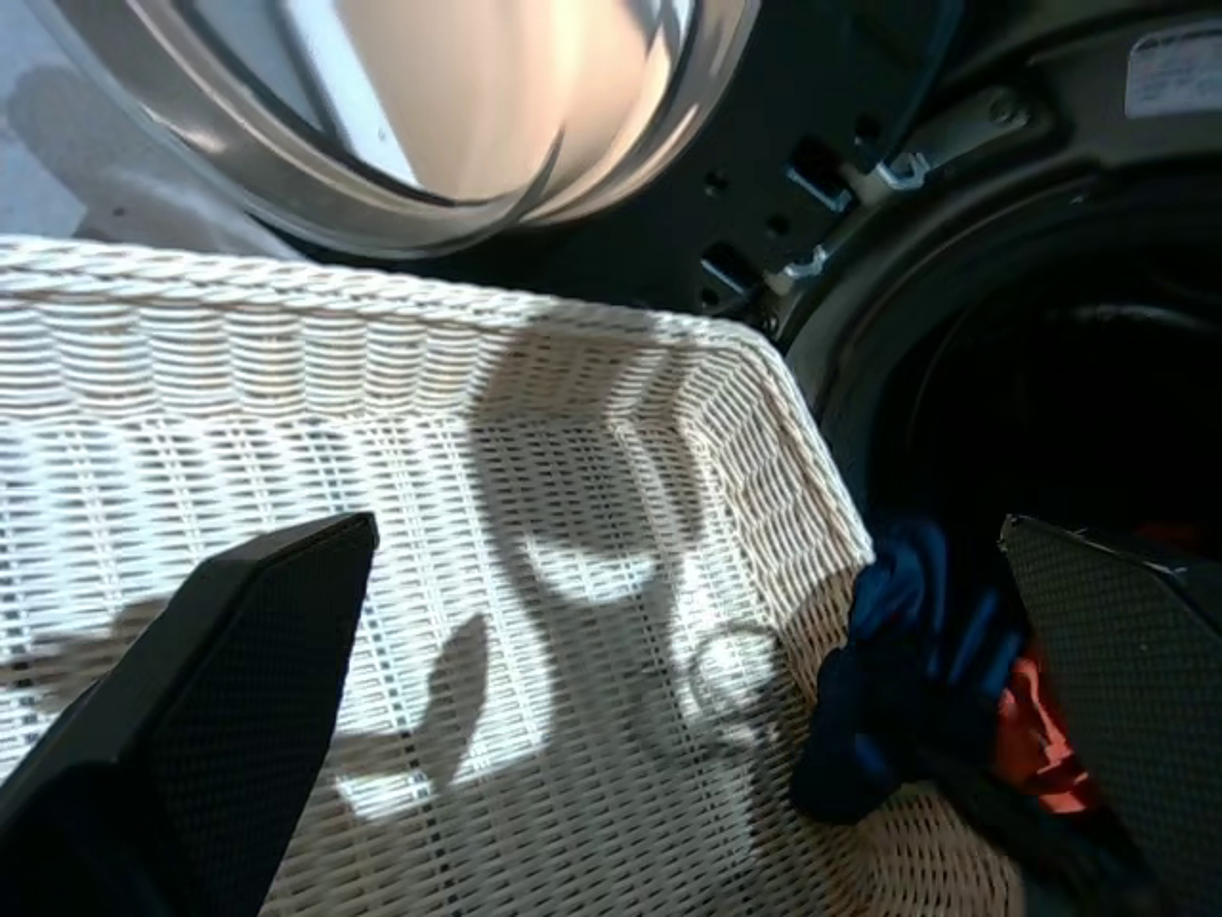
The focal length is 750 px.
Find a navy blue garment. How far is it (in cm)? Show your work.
Location: (919, 677)
Opposite edges: (879, 805), (948, 563)
Size in pixels = √((948 - 879)² + (805 - 563)²) = 252 px
True size ≈ 12.1 cm
Distance = focal length × true size / size in pixels = 750 × 12.1 / 252 = 36.0 cm
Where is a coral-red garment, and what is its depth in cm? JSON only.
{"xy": [1037, 763], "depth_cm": 34.1}
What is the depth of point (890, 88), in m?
0.26
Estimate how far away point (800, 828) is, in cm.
35.3
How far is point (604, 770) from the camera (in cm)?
30.3
